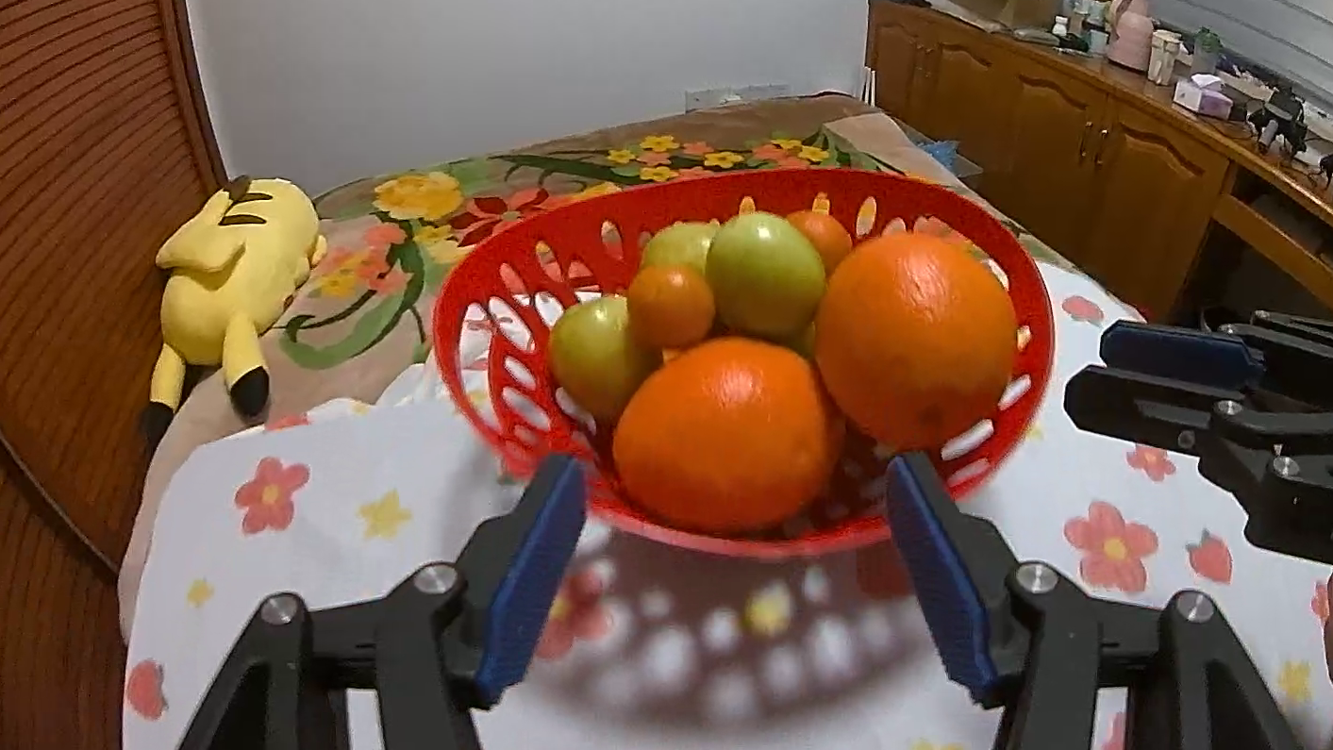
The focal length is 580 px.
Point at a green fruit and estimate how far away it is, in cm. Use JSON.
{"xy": [600, 364], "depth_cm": 23.4}
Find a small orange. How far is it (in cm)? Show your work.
Position in the image: (731, 437)
Opposite edges: (630, 495), (821, 386)
Apparent span = √((821 − 630)² + (495 − 386)²) = 220 px
Real span ≈ 8.3 cm
Depth = focal length × real span ÷ apparent span = 580 × 8.3 ÷ 220 = 21.9 cm
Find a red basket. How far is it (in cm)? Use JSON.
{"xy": [584, 245], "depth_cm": 29.5}
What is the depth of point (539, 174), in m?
1.170
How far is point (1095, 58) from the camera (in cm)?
140.6
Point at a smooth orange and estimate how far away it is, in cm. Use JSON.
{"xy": [914, 352], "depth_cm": 18.3}
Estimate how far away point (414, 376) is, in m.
0.617
